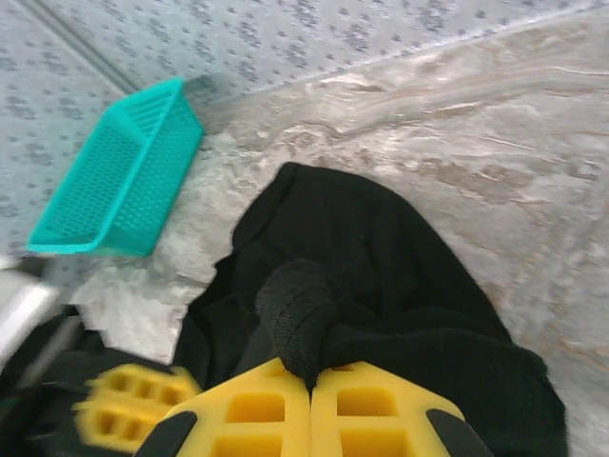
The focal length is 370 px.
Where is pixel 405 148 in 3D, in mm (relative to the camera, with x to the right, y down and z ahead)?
(124, -100, 459)

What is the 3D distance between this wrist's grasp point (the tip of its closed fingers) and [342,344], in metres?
0.020

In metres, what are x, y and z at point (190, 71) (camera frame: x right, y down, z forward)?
(-0.233, -0.319, 0.750)

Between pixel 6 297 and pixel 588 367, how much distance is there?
35.2cm

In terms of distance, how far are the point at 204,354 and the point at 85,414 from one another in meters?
0.295

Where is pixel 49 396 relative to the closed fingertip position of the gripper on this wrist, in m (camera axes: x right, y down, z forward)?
(-0.117, 0.040, 0.073)

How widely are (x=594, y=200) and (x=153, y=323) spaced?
1.809 feet

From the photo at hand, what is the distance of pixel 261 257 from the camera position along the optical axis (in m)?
0.459

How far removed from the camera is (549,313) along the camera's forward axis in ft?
0.980

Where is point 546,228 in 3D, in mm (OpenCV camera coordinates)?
(216, 0, 330)

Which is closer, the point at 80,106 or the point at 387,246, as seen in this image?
the point at 387,246

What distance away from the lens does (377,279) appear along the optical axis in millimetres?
349

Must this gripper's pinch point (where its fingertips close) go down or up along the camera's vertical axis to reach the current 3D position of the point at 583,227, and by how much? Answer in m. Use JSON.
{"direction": "up", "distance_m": 0.037}

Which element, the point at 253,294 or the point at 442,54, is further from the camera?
the point at 442,54

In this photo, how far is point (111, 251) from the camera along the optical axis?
593 mm

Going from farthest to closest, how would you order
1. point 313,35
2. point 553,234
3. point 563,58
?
point 313,35
point 563,58
point 553,234

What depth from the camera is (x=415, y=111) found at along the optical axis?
0.479 meters

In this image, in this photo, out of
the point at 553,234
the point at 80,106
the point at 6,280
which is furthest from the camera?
the point at 80,106

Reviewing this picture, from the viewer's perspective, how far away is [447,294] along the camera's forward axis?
1.112 ft

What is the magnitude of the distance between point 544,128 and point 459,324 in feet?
0.760

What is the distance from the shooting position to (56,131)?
2.407 ft

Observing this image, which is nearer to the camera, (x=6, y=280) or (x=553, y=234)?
(x=6, y=280)

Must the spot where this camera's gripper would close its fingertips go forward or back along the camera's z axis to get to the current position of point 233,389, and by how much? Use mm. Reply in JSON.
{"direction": "back", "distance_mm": 22}

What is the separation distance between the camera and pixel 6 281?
134 mm

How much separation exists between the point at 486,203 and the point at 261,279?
10.35 inches

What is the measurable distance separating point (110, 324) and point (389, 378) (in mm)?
634

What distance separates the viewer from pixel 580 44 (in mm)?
402
